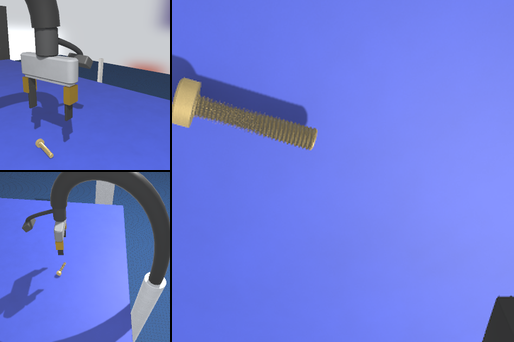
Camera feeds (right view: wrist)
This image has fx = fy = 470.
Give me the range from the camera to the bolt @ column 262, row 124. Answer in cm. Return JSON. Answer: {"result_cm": 22.5}
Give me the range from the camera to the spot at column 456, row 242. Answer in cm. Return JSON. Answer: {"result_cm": 29.5}
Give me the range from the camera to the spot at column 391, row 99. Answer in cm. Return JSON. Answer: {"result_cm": 24.2}
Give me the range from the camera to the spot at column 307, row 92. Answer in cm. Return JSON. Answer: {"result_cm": 23.5}
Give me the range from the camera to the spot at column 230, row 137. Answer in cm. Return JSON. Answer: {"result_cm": 24.4}
